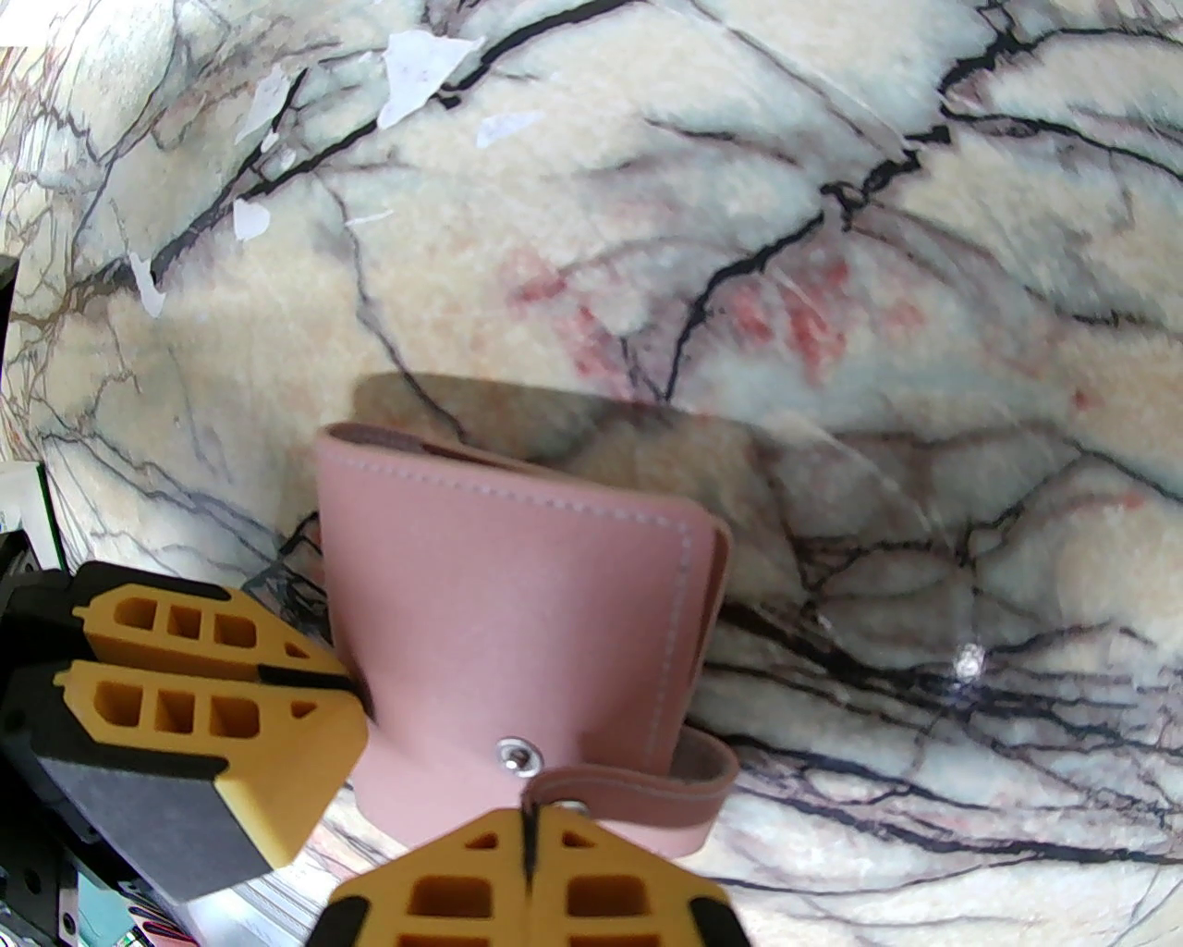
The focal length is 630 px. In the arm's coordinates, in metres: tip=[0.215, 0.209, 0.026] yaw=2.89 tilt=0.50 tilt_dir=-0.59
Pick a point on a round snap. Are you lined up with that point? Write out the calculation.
Round snap: at (515, 756)
Where the gripper would land: (559, 771)
Gap right in the picture ~ -0.011 m
Gap up in the picture ~ -0.005 m (measured in the arm's xy plane; from this camera angle, the point appears above the landing spot)
Picture right, in the arm's axes = (cos(yaw), sin(yaw)) = (cos(2.89), sin(2.89)) = (-0.969, 0.249)
Picture up, in the arm's axes = (-sin(yaw), cos(yaw)) = (-0.249, -0.969)
Move = gap right * picture right + gap up * picture up = -0.011 * (-0.969, 0.249) + (-0.005) * (-0.249, -0.969) = (0.012, 0.002) m
Goal = tip + move = (0.215, 0.209) + (0.012, 0.002) = (0.227, 0.211) m
Distance to move = sqrt(0.012**2 + 0.002**2) = 0.012 m
Lined up (within 0.02 m)? 0.012 < 0.02, so yes
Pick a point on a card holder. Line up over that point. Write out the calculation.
Card holder: at (498, 592)
Where the gripper would land: (559, 771)
Gap right in the picture ~ -0.014 m
Gap up in the picture ~ 0.029 m
Picture right, in the arm's axes = (cos(yaw), sin(yaw)) = (cos(2.89), sin(2.89)) = (-0.969, 0.249)
Picture up, in the arm's axes = (-sin(yaw), cos(yaw)) = (-0.249, -0.969)
Move = gap right * picture right + gap up * picture up = -0.014 * (-0.969, 0.249) + 0.029 * (-0.249, -0.969) = (0.006, -0.032) m
Goal = tip + move = (0.215, 0.209) + (0.006, -0.032) = (0.221, 0.177) m
Distance to move = sqrt(0.006**2 + (-0.032)**2) = 0.033 m
Lined up already (within 0.02 m)? 0.033 >= 0.02, so no
